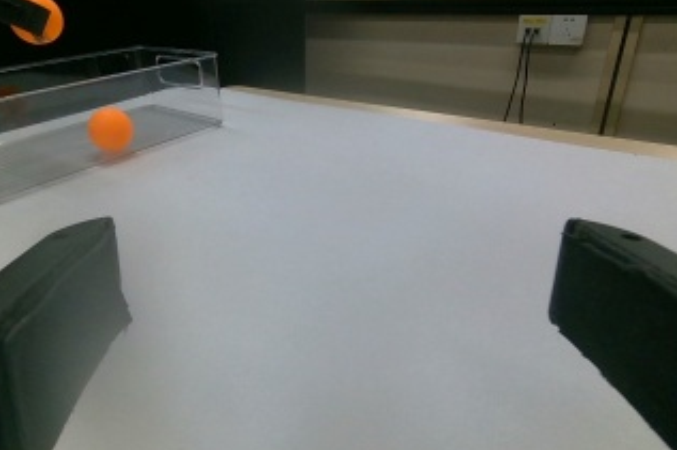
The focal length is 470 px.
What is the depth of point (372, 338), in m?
0.204
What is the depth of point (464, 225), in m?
0.285
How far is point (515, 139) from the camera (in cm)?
40.9
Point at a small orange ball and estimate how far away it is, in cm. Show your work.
Location: (112, 126)
Edge pixels: (88, 129), (133, 129)
Span in the image = 133 - 88 = 45 px
Real span ≈ 3.7 cm
Distance from the camera = focal length × real span / span in the image = 470 × 3.7 / 45 = 38.6 cm
